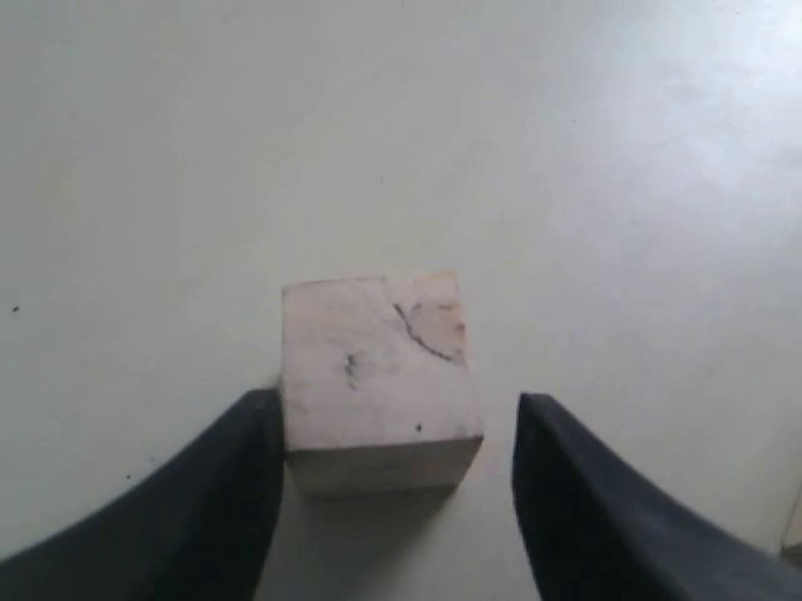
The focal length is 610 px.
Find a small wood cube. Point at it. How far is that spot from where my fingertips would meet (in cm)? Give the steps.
Where the fingertips would meet: at (407, 437), depth ≈ 12.0 cm
Small wood cube: at (377, 387), depth ≈ 11.1 cm
Forward = object depth - fingertip depth = 11.1 - 12.0 = -0.9 cm
Right of the fingertips ≈ -0.5 cm
Down from the fingertips ≈ -1.1 cm
Straight-line distance = √(forward² + right² + down²) = √((-0.9)² + (-0.5)² + (-1.1)²) = 1.5 cm
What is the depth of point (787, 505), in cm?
15.2
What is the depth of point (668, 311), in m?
0.18
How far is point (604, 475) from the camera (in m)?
0.09
